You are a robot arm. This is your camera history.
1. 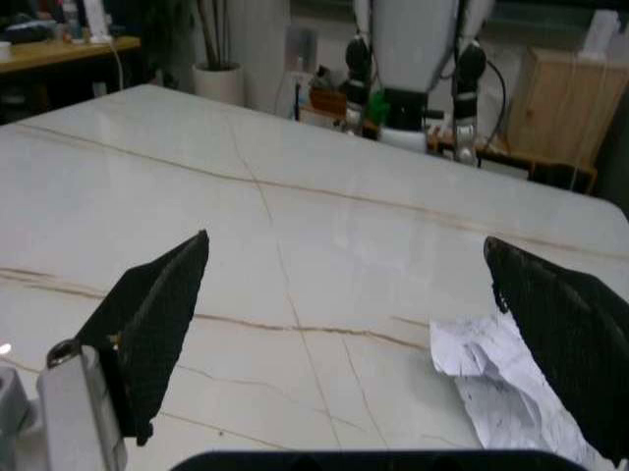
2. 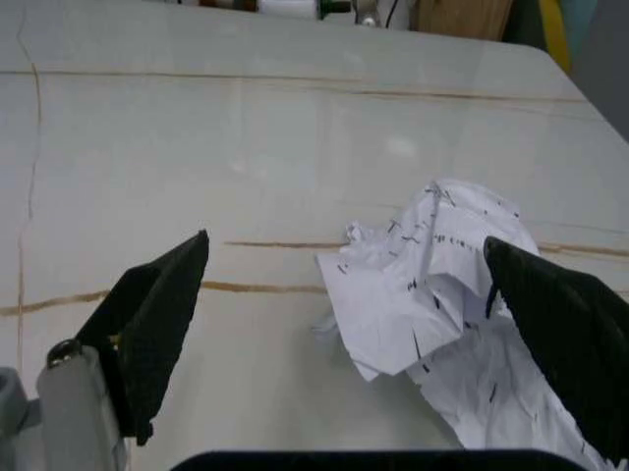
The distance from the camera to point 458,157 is 0.27 metres.
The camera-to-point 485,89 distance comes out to 0.37 metres.
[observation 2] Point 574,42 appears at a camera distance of 1.37 metres.
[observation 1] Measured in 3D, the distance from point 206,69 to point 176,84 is 0.54 metres.
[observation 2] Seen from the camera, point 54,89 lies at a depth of 0.32 metres.
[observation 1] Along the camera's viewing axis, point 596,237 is 0.51 metres out.
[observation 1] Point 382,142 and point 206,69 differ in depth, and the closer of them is point 382,142.
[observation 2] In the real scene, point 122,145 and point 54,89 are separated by 0.13 metres, point to point.
